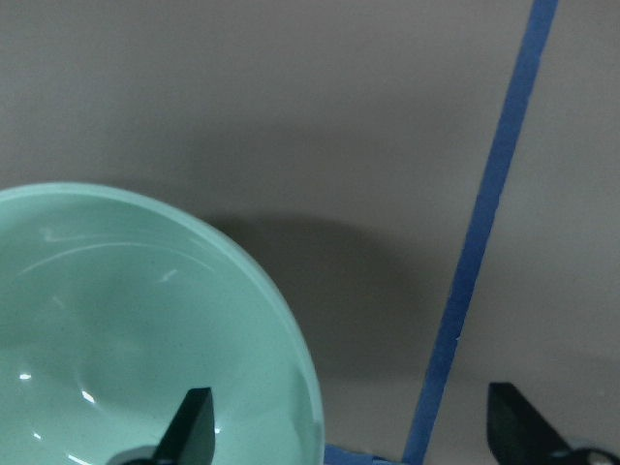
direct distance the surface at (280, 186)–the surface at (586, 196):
13 centimeters.
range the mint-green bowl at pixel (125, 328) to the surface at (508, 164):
18 centimeters.
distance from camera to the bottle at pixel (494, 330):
No bottle in this image.
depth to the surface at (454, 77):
18 centimeters.
